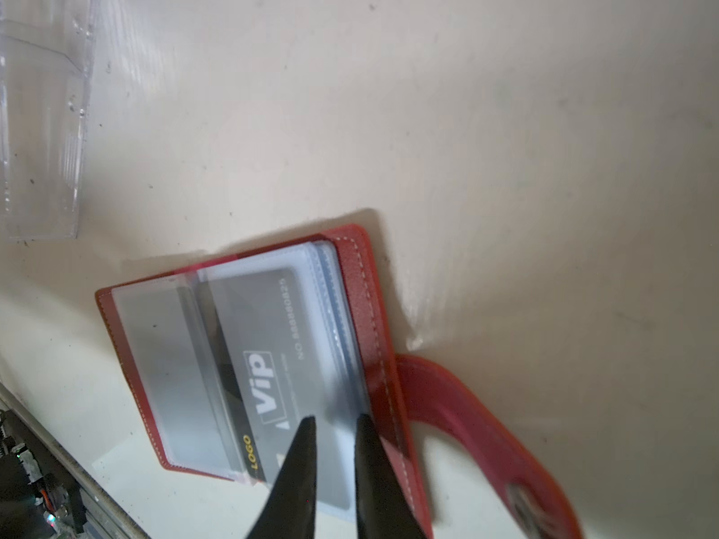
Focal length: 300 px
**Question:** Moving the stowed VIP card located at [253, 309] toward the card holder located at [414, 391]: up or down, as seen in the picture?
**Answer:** down

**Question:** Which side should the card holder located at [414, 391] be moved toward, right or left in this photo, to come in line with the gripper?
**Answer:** left

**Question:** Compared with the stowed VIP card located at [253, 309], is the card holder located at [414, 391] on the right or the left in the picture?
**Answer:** right

